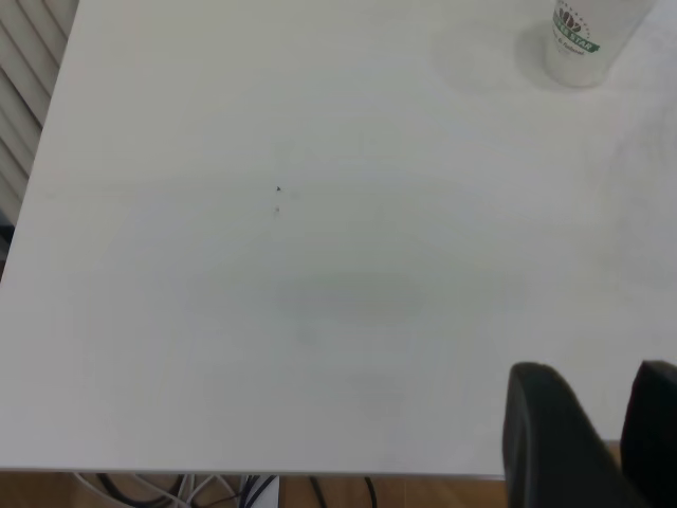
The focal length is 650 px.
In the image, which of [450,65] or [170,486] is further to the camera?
[170,486]

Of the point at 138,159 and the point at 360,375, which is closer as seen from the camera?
the point at 360,375

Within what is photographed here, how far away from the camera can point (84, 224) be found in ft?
1.796

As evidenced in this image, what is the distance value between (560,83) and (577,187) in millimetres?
115

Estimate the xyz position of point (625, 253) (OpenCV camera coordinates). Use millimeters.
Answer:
(225, -7, 525)

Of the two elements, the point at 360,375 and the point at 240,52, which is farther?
the point at 240,52

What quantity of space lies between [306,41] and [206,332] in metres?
0.308

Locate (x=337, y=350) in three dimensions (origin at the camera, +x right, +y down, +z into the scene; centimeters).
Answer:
(-0.6, 6.8, 49.4)

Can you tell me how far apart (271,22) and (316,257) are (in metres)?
0.266

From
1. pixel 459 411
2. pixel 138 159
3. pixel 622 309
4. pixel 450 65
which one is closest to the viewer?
pixel 459 411

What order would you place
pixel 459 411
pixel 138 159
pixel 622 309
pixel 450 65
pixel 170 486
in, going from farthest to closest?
pixel 170 486 → pixel 450 65 → pixel 138 159 → pixel 622 309 → pixel 459 411

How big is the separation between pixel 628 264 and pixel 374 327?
0.210 metres

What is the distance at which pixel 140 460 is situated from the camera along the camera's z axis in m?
0.461

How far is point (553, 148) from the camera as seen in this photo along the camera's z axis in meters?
0.573

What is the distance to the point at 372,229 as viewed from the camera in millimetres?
540

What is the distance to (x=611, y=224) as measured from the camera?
537 millimetres

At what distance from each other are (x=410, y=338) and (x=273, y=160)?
20.2 centimetres

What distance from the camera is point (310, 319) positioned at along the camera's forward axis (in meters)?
0.506

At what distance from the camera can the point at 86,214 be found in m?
0.552

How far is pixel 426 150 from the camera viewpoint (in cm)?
57.4

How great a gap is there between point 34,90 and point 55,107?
210mm

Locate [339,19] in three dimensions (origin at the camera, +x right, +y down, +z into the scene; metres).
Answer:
(-0.007, -0.240, 0.647)

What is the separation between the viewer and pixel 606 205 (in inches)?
21.48
